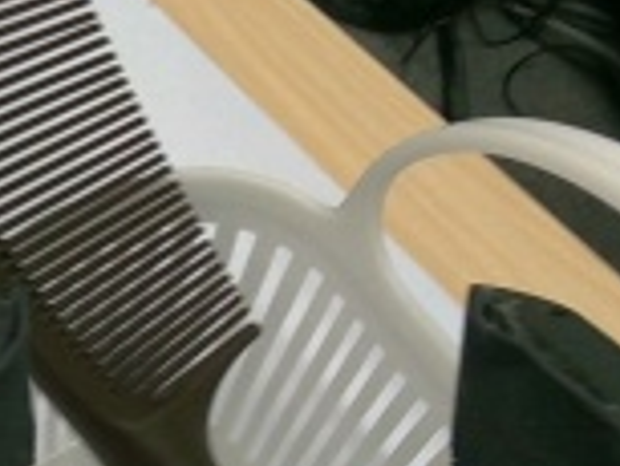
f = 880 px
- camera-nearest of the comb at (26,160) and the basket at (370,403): the comb
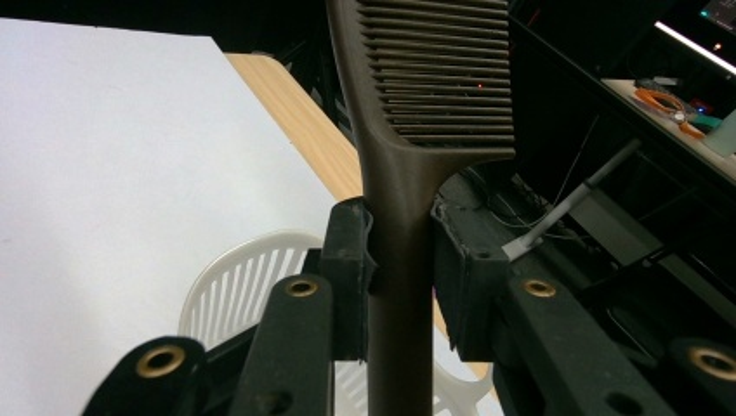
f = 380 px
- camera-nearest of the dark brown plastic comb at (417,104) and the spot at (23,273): the dark brown plastic comb at (417,104)
